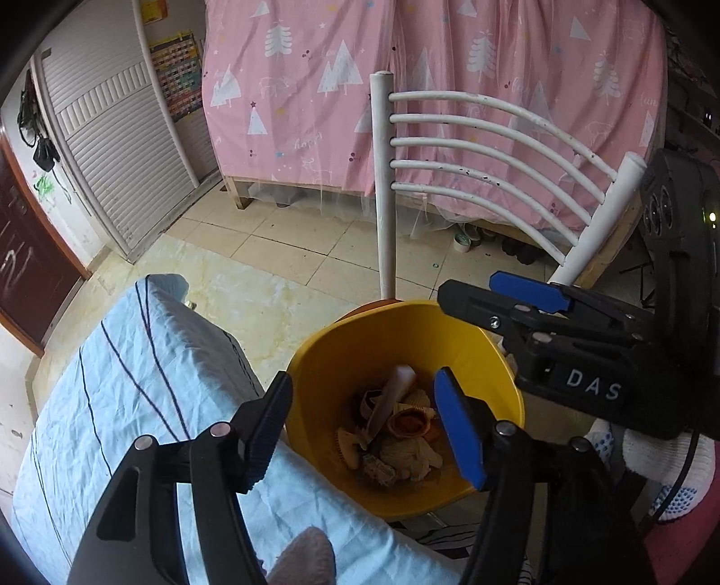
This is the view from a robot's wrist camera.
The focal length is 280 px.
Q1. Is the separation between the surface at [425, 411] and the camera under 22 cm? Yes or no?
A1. No

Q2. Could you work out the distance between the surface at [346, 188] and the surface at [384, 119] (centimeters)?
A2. About 82.9 cm

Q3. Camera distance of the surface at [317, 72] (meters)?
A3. About 0.799 m

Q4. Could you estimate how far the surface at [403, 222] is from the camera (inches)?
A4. About 43.7 in

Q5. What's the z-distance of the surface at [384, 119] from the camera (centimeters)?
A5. About 31.8 cm

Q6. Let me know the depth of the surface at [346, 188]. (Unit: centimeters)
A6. About 110.5 cm

